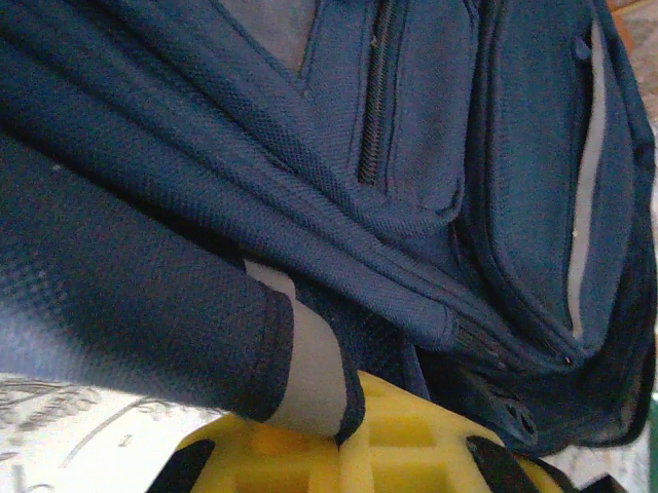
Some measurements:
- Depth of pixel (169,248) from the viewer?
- 5.9 centimetres
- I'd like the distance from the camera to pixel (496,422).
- 12.0 centimetres
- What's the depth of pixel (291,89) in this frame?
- 9.7 centimetres
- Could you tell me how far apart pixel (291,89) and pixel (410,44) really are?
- 7.1 centimetres
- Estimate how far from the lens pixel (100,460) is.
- 12.0 centimetres
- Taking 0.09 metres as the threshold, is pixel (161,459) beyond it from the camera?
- yes
